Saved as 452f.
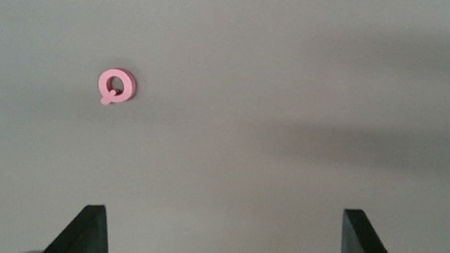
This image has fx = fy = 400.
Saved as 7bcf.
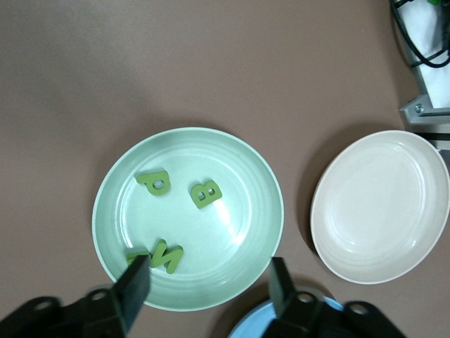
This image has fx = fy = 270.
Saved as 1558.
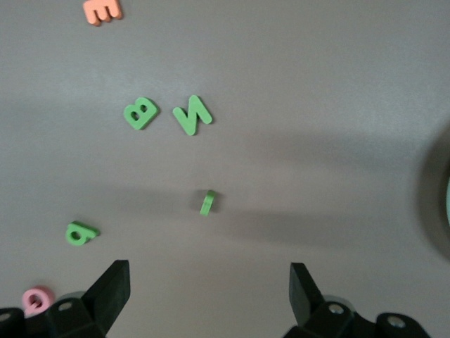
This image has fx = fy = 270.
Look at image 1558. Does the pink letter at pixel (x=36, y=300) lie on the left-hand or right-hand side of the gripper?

left

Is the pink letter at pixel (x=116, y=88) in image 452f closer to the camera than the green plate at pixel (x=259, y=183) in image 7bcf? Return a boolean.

false

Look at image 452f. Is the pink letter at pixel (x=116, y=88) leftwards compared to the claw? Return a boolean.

true

